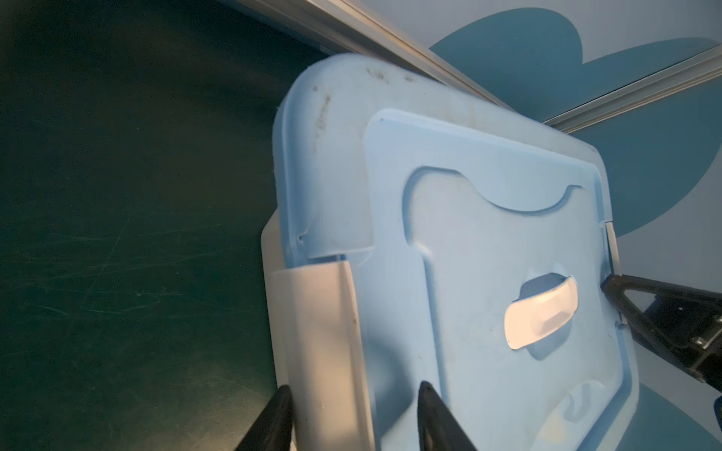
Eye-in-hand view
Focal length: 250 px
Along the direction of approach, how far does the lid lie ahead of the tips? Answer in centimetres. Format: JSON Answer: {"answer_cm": 5.9}
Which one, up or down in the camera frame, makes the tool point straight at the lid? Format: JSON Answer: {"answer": "up"}
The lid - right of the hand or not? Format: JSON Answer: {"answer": true}
